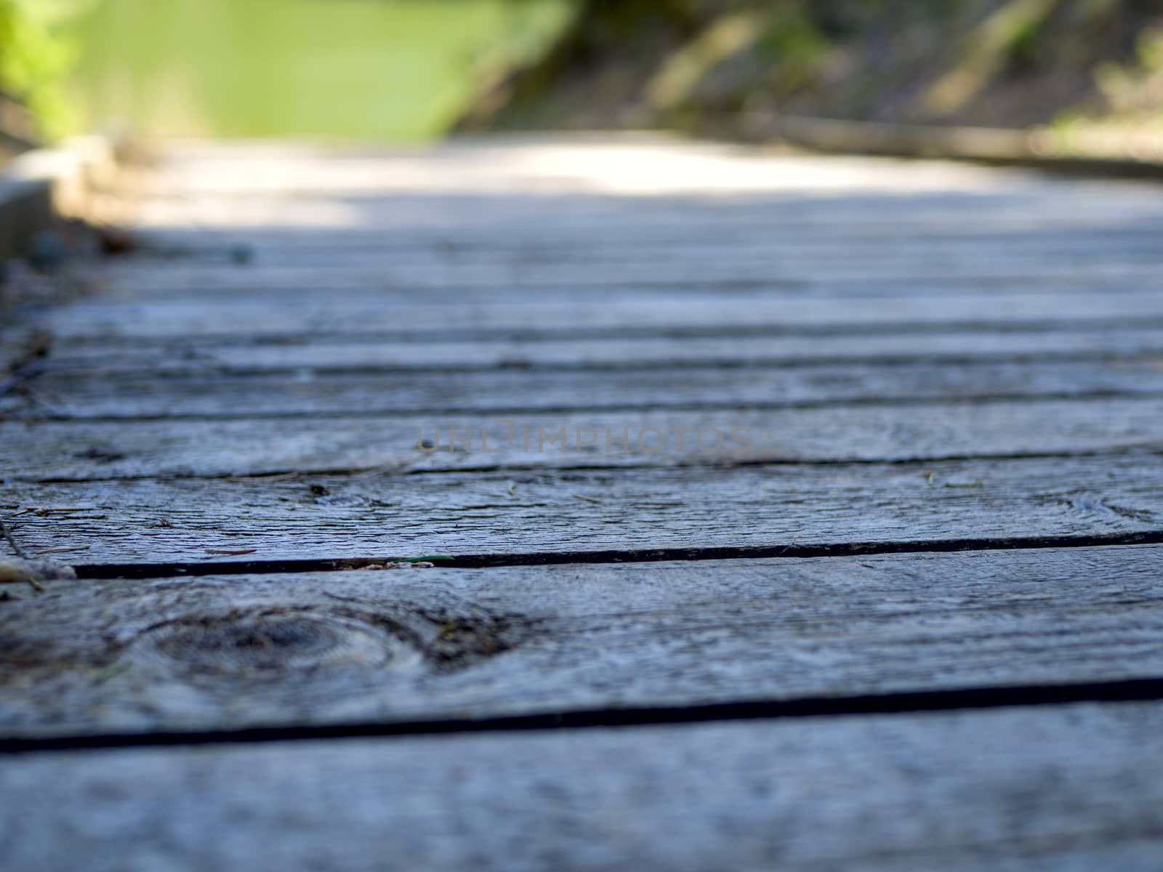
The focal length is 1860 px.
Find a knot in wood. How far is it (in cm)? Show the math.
Pixel: (270, 642)
Edge pixels: (133, 647), (414, 649)
Apparent span = √((414 - 133)² + (649 - 647)²) = 281 px
True span ≈ 7.0 cm
Distance = focal length · true span / apparent span = 1860 · 7.0 / 281 = 46.3 cm
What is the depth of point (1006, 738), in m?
0.431
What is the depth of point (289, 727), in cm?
42.8
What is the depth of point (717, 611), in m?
0.490
